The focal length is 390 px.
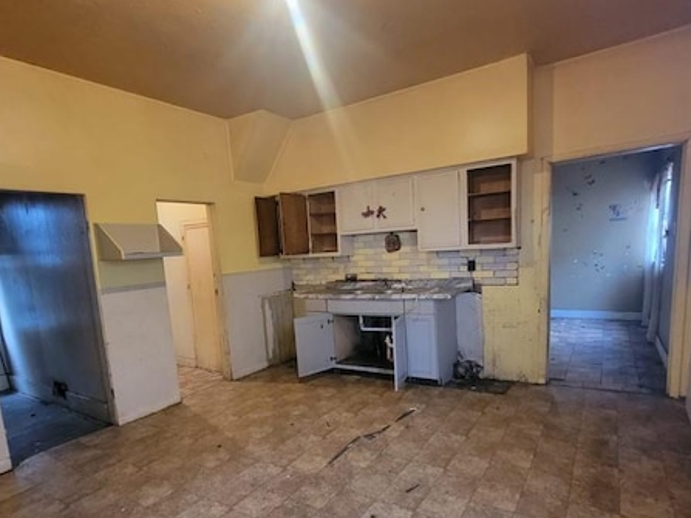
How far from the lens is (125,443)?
304 cm

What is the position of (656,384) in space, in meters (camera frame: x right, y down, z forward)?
(2.91, 1.19, 3.58)

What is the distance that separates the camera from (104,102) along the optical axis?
3.44m

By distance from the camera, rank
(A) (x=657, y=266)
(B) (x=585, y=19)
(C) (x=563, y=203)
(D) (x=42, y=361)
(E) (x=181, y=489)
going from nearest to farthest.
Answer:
1. (E) (x=181, y=489)
2. (B) (x=585, y=19)
3. (D) (x=42, y=361)
4. (A) (x=657, y=266)
5. (C) (x=563, y=203)

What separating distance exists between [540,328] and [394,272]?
5.25 feet

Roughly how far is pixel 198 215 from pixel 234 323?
136cm

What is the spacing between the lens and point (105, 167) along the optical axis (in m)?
3.42

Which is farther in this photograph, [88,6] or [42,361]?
[42,361]

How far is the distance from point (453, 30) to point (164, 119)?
2.68m

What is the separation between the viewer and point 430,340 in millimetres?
3738

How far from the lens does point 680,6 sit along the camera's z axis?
281 cm

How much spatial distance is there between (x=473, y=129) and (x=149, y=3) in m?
2.64

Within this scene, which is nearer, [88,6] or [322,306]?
[88,6]

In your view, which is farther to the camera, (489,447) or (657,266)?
(657,266)

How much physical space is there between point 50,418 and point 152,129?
2.92 meters

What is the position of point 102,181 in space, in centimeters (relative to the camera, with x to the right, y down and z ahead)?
(-205, -63, 339)

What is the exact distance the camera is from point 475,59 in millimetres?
3458

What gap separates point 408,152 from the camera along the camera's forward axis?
4046mm

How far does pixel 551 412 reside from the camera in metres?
3.12

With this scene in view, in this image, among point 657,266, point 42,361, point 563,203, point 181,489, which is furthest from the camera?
point 563,203

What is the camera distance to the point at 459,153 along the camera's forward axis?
12.4 ft

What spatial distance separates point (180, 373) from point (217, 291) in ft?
4.30

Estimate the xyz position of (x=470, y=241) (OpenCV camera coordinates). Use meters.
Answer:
(1.23, -0.15, 3.90)
